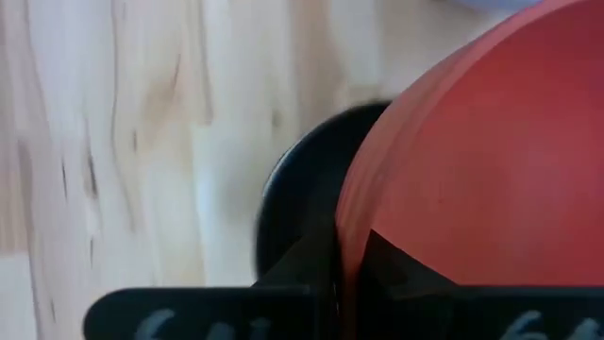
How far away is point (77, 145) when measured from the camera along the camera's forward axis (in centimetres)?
24.4

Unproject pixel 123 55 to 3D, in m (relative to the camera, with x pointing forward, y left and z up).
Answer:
(0.250, 0.150, 0.097)

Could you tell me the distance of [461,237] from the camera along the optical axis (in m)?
0.128

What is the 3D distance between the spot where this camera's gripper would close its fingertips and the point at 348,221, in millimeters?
23

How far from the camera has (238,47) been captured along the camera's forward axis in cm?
26.5

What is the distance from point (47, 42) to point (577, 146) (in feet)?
1.152

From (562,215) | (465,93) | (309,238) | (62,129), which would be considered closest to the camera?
(309,238)

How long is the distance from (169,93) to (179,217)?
0.346ft

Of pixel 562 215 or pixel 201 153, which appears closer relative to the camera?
pixel 562 215

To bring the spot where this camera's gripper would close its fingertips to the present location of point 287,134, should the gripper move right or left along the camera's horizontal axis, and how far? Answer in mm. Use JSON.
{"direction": "left", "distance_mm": 25}

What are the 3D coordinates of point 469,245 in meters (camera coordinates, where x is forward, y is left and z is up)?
(0.130, -0.070, -0.031)

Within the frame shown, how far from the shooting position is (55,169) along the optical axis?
9.52 inches

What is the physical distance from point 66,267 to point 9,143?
0.107 m

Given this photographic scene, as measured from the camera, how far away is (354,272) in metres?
0.078

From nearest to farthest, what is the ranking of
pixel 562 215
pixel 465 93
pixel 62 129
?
pixel 465 93, pixel 562 215, pixel 62 129

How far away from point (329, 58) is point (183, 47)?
0.417 ft

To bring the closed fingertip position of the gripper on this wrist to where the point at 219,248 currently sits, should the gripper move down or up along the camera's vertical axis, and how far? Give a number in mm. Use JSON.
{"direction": "down", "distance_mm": 46}

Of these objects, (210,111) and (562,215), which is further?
(210,111)

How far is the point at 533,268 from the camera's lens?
13.5cm

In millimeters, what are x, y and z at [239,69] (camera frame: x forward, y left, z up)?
(265, 57, 90)

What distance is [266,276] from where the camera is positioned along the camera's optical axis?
0.063 m

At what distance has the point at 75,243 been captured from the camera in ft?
0.801

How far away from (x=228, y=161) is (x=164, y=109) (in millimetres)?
69

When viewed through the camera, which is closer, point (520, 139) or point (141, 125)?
point (520, 139)

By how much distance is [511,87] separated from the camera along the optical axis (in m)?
0.114

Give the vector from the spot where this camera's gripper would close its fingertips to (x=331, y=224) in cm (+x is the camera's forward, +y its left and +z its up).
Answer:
(-1.4, 0.2, 0.3)

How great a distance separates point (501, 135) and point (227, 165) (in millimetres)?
204
